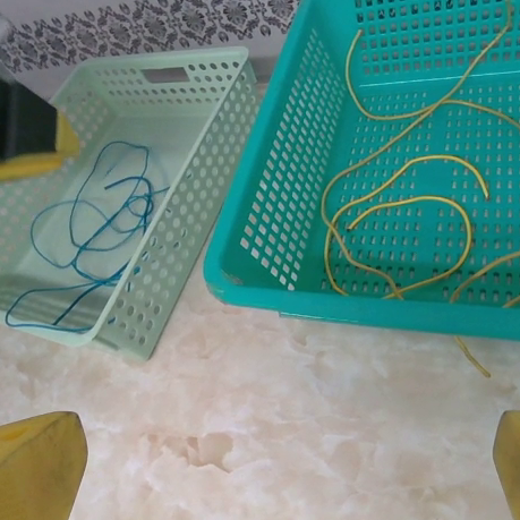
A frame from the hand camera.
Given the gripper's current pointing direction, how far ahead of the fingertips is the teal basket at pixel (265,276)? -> 23.1 centimetres.
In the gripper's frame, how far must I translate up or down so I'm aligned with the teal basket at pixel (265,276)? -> Down by 8.2 centimetres.
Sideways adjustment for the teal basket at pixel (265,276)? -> Left by 1.6 centimetres.
